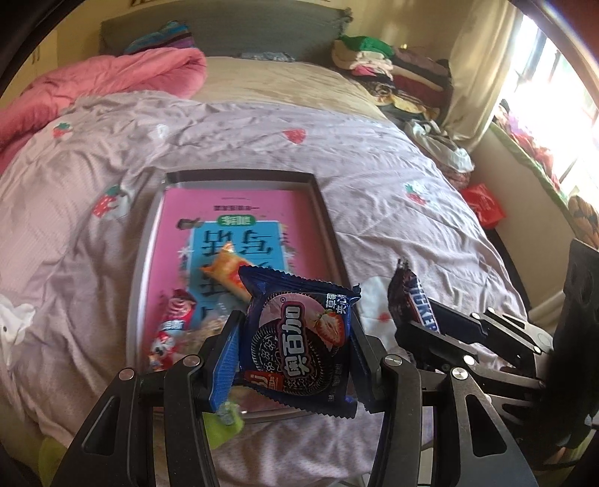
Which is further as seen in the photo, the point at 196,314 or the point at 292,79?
the point at 292,79

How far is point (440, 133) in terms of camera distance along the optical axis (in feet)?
4.11

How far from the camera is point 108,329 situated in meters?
0.18

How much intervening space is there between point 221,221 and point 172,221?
0.07 meters

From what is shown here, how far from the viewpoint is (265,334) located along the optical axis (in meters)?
0.10

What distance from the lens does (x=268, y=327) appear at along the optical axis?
103 millimetres

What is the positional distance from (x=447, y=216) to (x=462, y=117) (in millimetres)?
1577

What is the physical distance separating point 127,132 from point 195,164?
19.0 centimetres

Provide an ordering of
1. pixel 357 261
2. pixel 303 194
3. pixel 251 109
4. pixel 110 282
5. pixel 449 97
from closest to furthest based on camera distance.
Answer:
pixel 110 282 < pixel 357 261 < pixel 303 194 < pixel 251 109 < pixel 449 97

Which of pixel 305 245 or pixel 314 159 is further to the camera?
pixel 314 159

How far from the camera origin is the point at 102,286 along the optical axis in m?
0.20

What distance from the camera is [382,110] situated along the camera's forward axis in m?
1.33

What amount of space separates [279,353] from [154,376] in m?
0.06

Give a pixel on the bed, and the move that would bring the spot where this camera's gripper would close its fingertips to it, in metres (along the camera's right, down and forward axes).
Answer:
(374, 157), offset (0.185, -0.262, 0.346)

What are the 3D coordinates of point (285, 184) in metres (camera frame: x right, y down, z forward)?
(-0.014, -0.108, 0.338)

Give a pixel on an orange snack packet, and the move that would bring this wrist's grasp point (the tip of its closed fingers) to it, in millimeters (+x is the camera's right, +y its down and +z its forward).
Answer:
[225,270], offset (-70, -21, 96)

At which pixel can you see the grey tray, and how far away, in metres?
[322, 212], 0.306 metres

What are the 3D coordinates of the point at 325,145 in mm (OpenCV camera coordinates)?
(68, -244, 462)

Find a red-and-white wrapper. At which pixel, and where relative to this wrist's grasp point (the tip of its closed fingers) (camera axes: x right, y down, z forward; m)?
(169, 330), offset (-0.115, 0.032, 0.051)

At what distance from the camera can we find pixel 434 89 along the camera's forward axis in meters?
1.19

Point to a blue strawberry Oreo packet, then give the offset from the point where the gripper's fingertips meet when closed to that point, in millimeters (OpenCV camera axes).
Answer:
(300, 337), offset (3, 2, -30)

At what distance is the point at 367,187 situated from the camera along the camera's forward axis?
39.5cm
